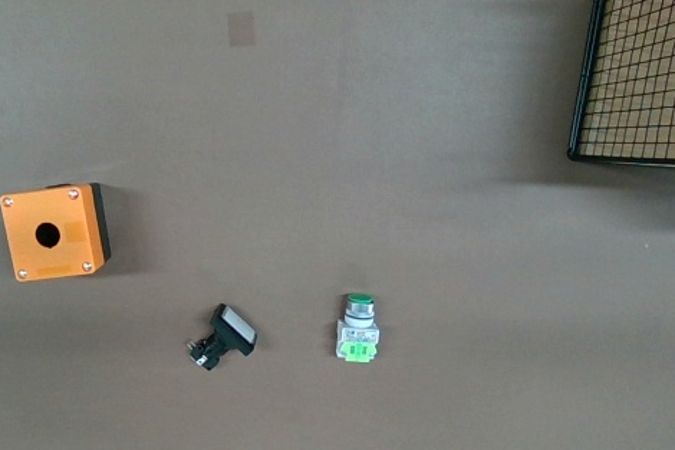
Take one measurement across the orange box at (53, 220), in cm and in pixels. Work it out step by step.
Physical size ≈ 7.7 cm
Opposite edges: (49, 189), (62, 277)
Apparent size = √((62 − 49)² + (277 − 189)²) = 89 px
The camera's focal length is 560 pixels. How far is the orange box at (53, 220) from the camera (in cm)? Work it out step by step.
Depth = focal length × physical size ÷ apparent size = 560 × 7.7 ÷ 89 = 48.4 cm
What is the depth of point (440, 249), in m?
0.554
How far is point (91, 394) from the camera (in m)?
0.581
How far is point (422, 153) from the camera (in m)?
0.533
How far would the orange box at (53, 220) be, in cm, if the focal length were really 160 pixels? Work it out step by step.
Depth = focal length × physical size ÷ apparent size = 160 × 7.7 ÷ 89 = 13.8 cm
